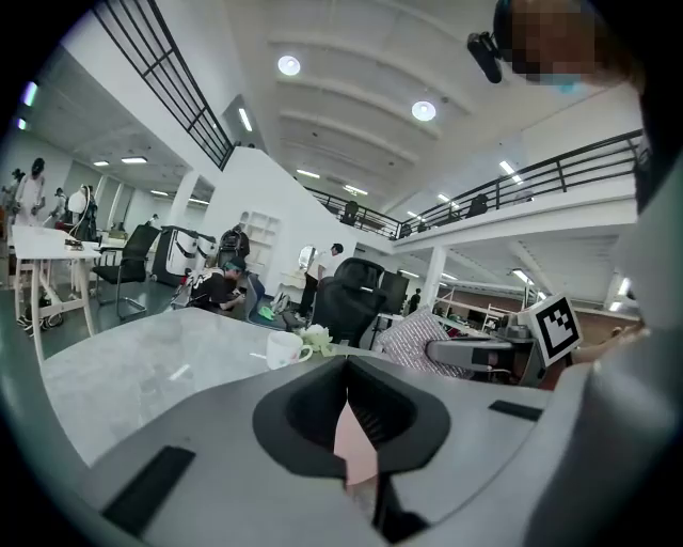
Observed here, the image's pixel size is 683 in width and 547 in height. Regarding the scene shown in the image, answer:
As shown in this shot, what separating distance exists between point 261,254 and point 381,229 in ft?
12.719

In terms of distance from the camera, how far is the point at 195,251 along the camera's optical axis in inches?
100.62

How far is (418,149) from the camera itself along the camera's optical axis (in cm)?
383.4

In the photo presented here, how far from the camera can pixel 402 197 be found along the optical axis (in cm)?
499.3

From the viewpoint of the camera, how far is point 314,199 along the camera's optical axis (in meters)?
3.733

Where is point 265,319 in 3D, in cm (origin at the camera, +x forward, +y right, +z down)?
(144.0, -76.7, 41.0)

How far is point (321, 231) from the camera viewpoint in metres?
3.783

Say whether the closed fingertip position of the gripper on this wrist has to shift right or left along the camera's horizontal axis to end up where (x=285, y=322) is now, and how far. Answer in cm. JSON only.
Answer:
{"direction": "left", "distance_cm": 45.4}

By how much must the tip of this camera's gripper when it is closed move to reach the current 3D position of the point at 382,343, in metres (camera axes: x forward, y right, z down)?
(0.098, 0.044, 0.036)

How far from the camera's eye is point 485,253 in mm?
3251

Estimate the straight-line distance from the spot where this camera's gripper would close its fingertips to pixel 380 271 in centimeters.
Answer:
93.5

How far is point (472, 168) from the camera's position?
2.938m

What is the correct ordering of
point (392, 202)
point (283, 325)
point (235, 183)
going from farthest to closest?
1. point (392, 202)
2. point (235, 183)
3. point (283, 325)

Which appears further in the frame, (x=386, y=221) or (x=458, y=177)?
(x=386, y=221)

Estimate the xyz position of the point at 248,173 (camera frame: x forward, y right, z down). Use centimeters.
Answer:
(327.7, -242.1, -261.7)

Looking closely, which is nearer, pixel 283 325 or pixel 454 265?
pixel 283 325

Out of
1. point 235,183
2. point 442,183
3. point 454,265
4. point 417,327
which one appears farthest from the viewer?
point 454,265

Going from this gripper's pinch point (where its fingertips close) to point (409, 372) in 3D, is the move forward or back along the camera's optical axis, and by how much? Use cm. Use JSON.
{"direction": "back", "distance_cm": 3.3}

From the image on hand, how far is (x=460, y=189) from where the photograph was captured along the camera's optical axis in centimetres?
346.3

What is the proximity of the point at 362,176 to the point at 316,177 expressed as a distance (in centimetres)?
167.1

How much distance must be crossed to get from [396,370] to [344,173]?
642.5 centimetres

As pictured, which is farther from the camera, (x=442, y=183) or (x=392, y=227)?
(x=392, y=227)

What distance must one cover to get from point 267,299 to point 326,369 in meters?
3.778

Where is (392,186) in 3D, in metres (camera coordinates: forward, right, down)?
(5.397, 1.769, -3.399)

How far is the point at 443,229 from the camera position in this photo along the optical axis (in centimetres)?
324.5

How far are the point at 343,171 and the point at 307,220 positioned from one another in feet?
9.939

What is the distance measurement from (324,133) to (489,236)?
5300 mm
